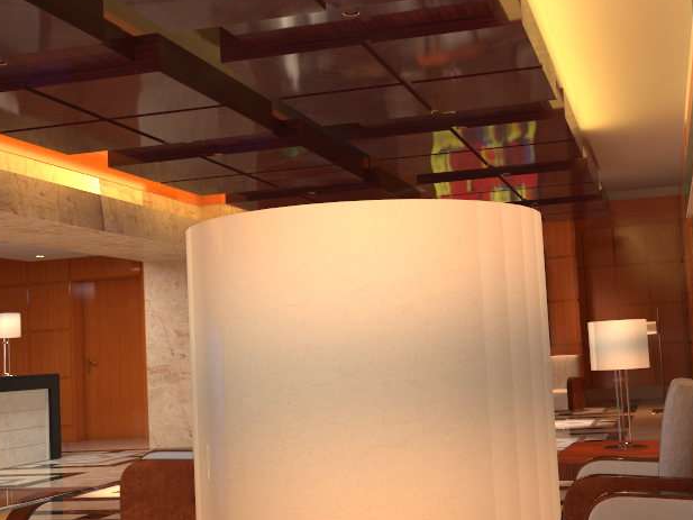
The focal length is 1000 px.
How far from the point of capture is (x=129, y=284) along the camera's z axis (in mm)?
17052

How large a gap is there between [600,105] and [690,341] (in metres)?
7.56

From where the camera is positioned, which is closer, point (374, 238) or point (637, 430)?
point (374, 238)

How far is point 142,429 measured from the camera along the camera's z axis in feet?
55.0

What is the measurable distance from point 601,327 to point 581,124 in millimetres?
8524

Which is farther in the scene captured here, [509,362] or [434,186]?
[434,186]

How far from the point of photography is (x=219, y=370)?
836mm

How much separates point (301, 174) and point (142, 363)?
658cm

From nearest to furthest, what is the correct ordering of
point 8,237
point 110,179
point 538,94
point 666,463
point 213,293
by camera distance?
point 213,293 < point 666,463 < point 538,94 < point 8,237 < point 110,179

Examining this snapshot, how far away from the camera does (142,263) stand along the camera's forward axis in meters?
16.6

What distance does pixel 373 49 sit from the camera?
7.09m

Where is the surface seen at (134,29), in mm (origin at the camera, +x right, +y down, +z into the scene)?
(-1885, -2055, 9073)

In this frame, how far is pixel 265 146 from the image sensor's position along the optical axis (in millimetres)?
10192

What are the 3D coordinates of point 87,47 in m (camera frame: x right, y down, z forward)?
(-1.78, -1.47, 7.05)

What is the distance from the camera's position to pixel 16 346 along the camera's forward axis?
56.5ft

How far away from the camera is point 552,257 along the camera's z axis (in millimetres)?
17894

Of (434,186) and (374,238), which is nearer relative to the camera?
(374,238)

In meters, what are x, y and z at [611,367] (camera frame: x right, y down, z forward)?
(1.50, 0.61, 5.53)

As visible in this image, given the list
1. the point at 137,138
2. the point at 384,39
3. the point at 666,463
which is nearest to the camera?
the point at 666,463

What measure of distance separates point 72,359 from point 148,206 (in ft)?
15.1

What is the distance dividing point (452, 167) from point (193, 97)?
14.1 ft

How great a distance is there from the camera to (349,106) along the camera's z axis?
854cm

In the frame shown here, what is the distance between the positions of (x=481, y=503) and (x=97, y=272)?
54.5ft
